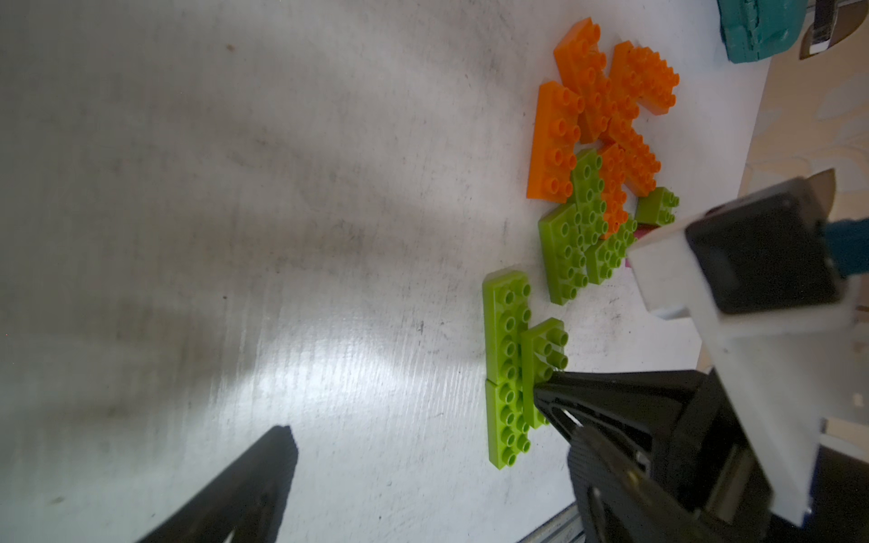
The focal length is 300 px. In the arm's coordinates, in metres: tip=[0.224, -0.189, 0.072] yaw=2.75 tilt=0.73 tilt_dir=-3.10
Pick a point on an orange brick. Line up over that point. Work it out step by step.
Orange brick: pixel (559, 102)
Where the gripper would land: (352, 367)
Gap right in the image: about 0.128 m
Gap up in the image: about 0.124 m
Image right, in the arm's axes = (cos(yaw), sin(yaw)) = (cos(2.75), sin(2.75)) = (-0.924, 0.382)
Image up, in the arm's axes = (-sin(yaw), cos(yaw)) = (-0.382, -0.924)
Move = gap right * image right + gap up * image up = 0.128 * (-0.924, 0.382) + 0.124 * (-0.382, -0.924) = (-0.166, -0.066) m
Goal = tip + move = (0.224, -0.189) + (-0.166, -0.066) = (0.058, -0.255) m
Length of the move = sqrt((-0.166)^2 + (-0.066)^2) = 0.179 m
Lined up before the move (within 0.02 m)? 0.179 >= 0.02, so no
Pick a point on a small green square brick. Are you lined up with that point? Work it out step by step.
Small green square brick: pixel (656, 206)
Where the gripper would land: (352, 367)
Gap right in the image: about 0.286 m
Gap up in the image: about 0.068 m
Image right, in the arm's axes = (cos(yaw), sin(yaw)) = (cos(2.75), sin(2.75)) = (-0.924, 0.382)
Image up, in the arm's axes = (-sin(yaw), cos(yaw)) = (-0.382, -0.924)
Move = gap right * image right + gap up * image up = 0.286 * (-0.924, 0.382) + 0.068 * (-0.382, -0.924) = (-0.290, 0.046) m
Goal = tip + move = (0.224, -0.189) + (-0.290, 0.046) = (-0.066, -0.143) m
Length of the move = sqrt((-0.290)^2 + 0.046^2) = 0.294 m
Lined up (within 0.02 m)? 0.294 >= 0.02, so no
